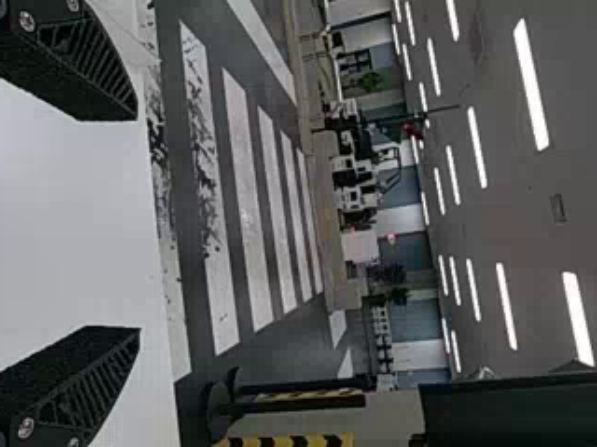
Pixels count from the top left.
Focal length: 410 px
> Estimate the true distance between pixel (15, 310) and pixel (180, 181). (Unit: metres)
2.06 m.
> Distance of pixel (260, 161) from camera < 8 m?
Yes.
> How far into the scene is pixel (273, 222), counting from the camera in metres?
4.29 m.
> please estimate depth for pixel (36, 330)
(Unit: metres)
0.44 m.
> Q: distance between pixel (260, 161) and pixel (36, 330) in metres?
3.74 m.
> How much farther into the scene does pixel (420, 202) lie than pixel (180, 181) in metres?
12.76 m.
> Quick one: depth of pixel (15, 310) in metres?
0.42 m.
